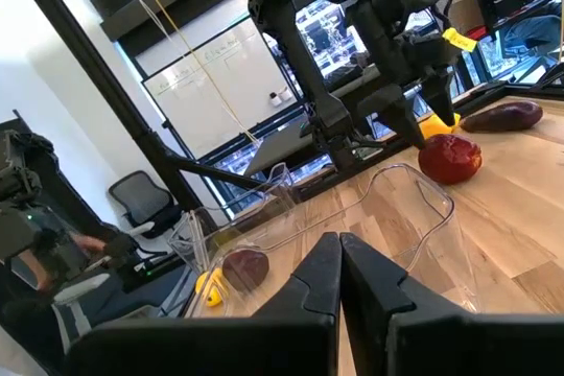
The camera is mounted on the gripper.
[request] What do the fingertips have to move, sideways, up/down and forward/back, to reach the yellow label @ (x=466, y=43)? Round it.
[reply] right 18 centimetres; up 8 centimetres; forward 36 centimetres
[request] How much further along its pointing direction must the tool tip go to reach the level of the dark red round fruit @ (x=449, y=156)? Round it.
[reply] 38 centimetres
[request] Which way, and how far, should the hand shift sideways to be centered on the dark red round fruit @ (x=449, y=156)? Round it.
[reply] right 19 centimetres
